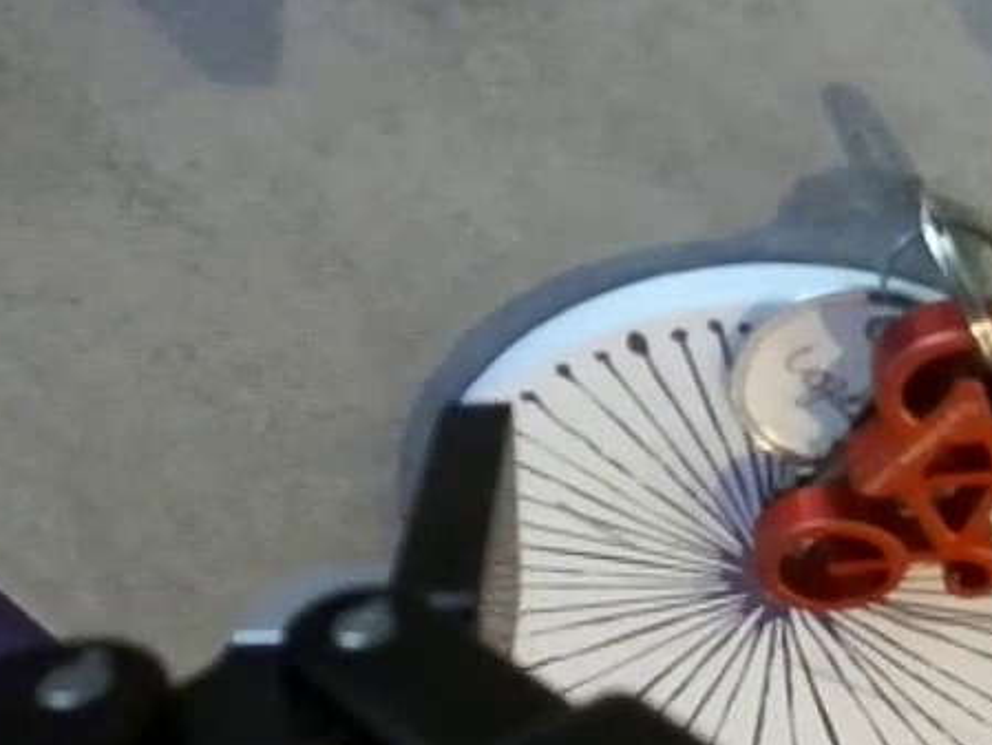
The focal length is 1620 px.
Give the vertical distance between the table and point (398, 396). Relative to the table, the height of point (398, 396) is 0.0 cm.
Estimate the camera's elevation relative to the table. The camera is 16.6 cm above the table.
